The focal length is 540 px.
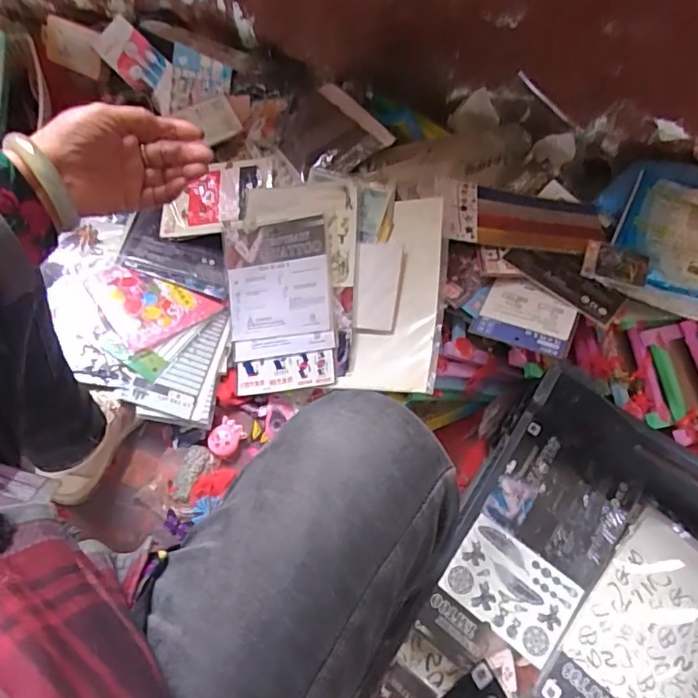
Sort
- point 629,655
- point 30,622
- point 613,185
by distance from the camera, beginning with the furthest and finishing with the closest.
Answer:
point 613,185 → point 629,655 → point 30,622

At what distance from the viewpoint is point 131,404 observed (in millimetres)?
741

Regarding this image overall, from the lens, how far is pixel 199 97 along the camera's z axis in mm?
981

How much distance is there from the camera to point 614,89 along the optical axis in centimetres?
80.3

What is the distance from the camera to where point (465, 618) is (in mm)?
668

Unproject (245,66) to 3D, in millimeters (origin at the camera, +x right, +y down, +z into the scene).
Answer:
(-184, -506, 966)

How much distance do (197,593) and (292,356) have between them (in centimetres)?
49.3

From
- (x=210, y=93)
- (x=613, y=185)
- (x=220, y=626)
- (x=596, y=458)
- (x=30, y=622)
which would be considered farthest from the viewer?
(x=210, y=93)

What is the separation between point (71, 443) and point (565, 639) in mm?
659

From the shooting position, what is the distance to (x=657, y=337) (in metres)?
0.730

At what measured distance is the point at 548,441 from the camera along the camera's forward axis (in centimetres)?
76.4

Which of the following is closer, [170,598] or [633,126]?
[170,598]

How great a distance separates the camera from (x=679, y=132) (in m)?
0.827

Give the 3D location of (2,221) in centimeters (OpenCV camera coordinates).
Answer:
(-23.5, -8.7, 36.6)

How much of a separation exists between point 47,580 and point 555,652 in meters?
0.630

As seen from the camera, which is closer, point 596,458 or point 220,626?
point 220,626

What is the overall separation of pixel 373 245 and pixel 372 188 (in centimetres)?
8.2

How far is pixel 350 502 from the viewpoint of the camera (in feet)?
1.000

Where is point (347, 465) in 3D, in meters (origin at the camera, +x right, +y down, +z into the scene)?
(-0.001, 0.067, 0.310)

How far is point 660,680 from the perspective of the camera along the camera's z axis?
65.7 cm

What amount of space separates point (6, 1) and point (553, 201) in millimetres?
1217

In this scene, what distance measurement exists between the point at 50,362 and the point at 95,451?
0.192m

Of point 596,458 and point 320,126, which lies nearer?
point 596,458
